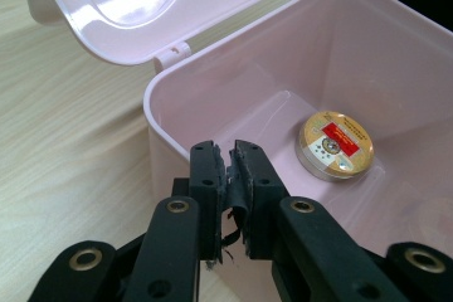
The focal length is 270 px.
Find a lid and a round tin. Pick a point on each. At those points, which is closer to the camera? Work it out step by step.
Lid: at (126, 29), depth: about 19.4 cm
Round tin: at (334, 146), depth: about 25.7 cm
Comparison: 19.4 < 25.7
Closer: lid
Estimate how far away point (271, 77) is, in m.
0.263
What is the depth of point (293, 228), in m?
0.064
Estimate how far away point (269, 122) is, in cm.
29.0
